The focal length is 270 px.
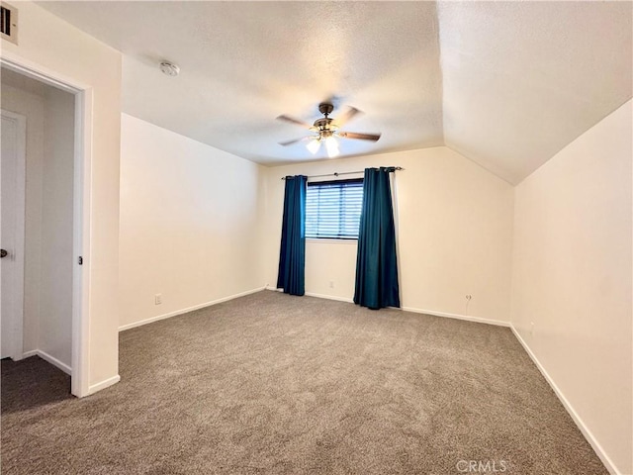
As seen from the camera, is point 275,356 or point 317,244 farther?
point 317,244

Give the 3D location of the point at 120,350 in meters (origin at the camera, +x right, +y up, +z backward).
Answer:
(-1.79, -1.03, -2.45)

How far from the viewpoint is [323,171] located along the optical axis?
457 cm

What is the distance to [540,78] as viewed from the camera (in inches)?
55.9

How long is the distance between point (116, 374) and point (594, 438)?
119 inches

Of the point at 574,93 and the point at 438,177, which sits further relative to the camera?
the point at 438,177

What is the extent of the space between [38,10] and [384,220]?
3.68 metres

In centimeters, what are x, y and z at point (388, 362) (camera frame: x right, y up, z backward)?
(64, -111, -239)

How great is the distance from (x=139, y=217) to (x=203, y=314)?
1434 mm

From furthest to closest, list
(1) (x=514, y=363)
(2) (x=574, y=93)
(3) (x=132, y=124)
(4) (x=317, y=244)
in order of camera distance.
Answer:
1. (4) (x=317, y=244)
2. (3) (x=132, y=124)
3. (1) (x=514, y=363)
4. (2) (x=574, y=93)

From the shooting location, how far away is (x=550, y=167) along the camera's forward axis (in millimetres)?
2242

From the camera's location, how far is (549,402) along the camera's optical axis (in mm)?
1851

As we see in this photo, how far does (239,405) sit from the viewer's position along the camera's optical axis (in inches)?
69.5

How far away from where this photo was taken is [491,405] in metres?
1.81

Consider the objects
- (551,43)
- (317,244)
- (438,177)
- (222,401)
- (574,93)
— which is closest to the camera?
(551,43)

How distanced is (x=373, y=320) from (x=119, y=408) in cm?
269

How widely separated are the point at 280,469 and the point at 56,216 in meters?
2.53

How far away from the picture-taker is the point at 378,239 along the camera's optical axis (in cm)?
396

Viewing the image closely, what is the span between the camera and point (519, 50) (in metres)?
1.30

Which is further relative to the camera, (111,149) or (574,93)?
(111,149)

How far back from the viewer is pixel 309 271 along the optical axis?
4.72m

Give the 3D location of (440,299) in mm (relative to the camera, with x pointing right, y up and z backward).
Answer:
(1735, -864, -3748)

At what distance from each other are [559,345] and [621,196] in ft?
3.92
